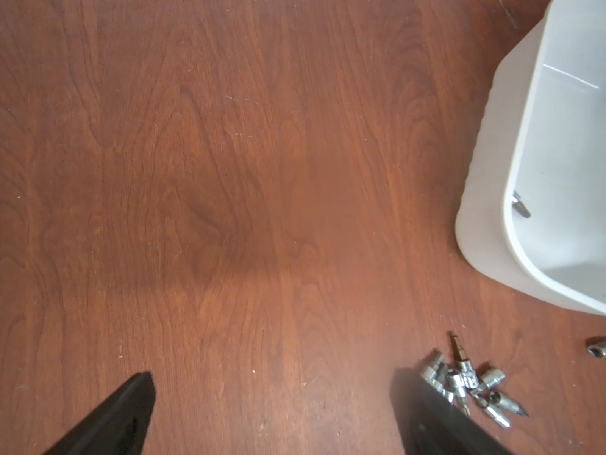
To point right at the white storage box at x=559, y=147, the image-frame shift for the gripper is up.
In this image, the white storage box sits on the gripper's right.
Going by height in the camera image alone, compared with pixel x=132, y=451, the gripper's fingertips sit higher.
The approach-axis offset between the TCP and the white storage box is 203 millimetres.
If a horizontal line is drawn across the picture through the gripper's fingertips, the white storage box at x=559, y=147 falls above it.
